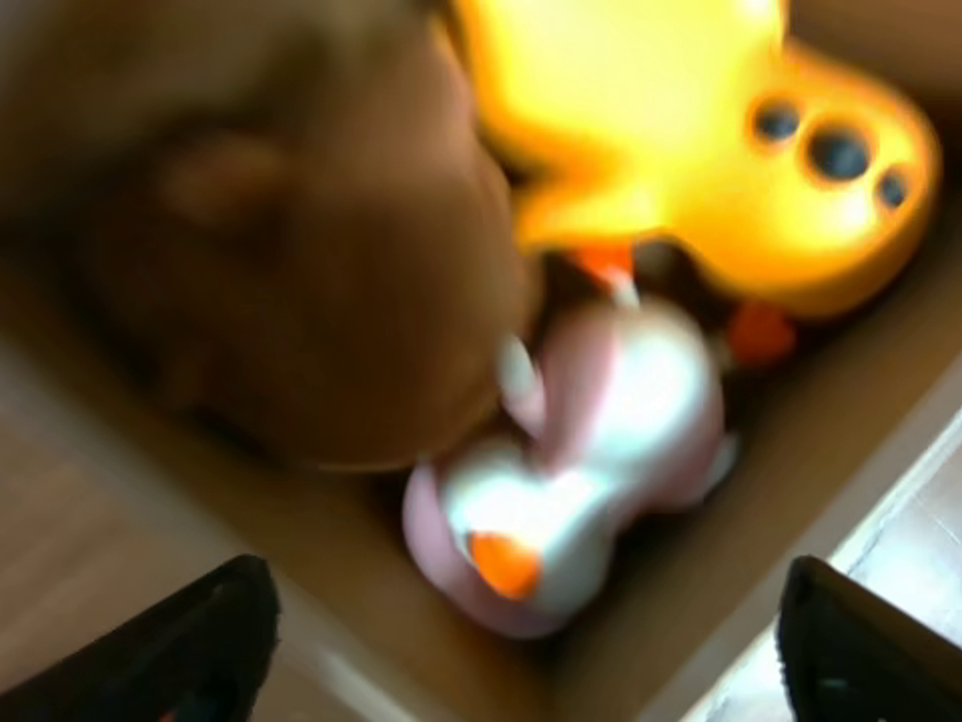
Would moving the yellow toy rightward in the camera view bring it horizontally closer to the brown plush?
no
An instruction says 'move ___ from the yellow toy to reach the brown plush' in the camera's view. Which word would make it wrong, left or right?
right
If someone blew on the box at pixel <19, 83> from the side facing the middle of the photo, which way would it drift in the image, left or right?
left
